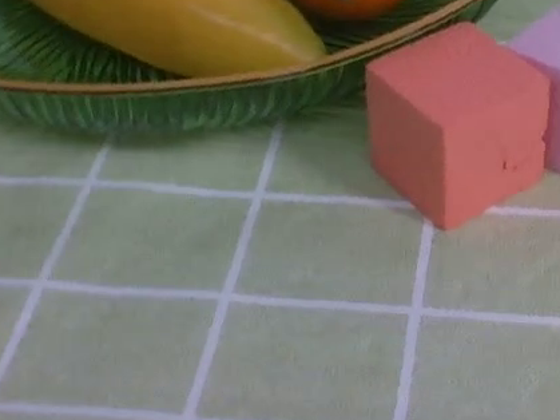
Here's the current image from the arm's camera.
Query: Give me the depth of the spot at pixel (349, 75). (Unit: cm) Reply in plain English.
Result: The spot at pixel (349, 75) has a depth from the camera of 33.0 cm.
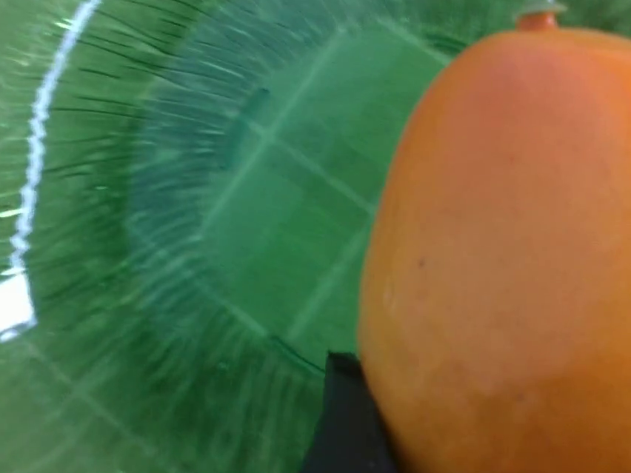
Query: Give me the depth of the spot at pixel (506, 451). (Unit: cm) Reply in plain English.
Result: The spot at pixel (506, 451) has a depth from the camera of 7.9 cm.
